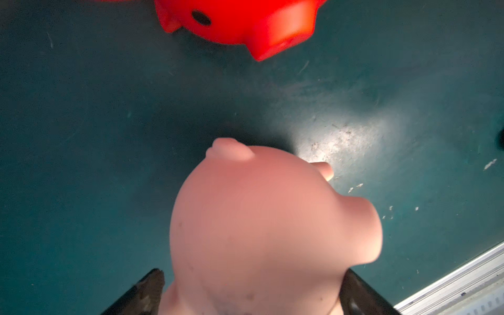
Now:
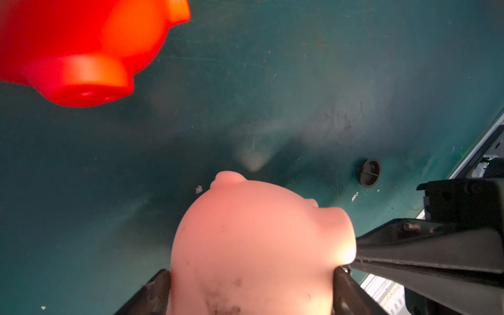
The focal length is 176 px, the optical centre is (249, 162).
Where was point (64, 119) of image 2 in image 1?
[216, 77]
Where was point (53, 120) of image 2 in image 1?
[209, 79]
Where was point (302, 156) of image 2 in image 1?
[427, 115]
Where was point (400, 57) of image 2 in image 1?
out of view
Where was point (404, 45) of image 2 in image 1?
out of view
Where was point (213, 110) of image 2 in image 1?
[339, 62]
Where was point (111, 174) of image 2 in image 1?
[245, 128]
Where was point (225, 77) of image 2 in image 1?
[359, 21]
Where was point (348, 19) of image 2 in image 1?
out of view
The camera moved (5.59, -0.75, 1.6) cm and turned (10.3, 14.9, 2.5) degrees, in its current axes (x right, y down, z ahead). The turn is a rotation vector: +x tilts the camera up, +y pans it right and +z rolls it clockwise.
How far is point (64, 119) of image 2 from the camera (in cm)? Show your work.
Same point in image 1: (216, 77)
Lens distortion: small, but non-square pixels can throw off triangulation
Depth by eye: about 10.9 cm
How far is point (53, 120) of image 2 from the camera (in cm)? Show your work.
Same point in image 1: (209, 79)
Lens distortion: small
With the camera's turn undone = (209, 79) rotated by (-10.3, -14.9, -2.5) degrees = (158, 112)
Parallax in x = 158 - 53 = 105 px
Pixels from centre = 158 - 249 = -91 px
Depth = (focal length * move right - pixels from centre * move ahead) / parallax = (176 * 5.59 - (-91) * 1.6) / 105 = (983.84 - (-145.6)) / 105 = 1129.44 / 105 = 10.8 cm
